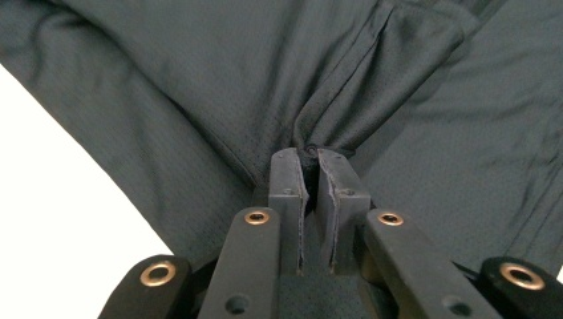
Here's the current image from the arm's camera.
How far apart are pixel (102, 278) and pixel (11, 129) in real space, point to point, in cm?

Estimated: 10 centimeters.

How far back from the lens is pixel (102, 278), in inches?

Roughly 5 inches.

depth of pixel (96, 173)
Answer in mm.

It's roughly 138 millimeters from the lens.

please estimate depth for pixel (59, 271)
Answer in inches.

5 inches, roughly.

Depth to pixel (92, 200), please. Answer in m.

0.14 meters, roughly.

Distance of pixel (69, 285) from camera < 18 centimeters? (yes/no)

yes

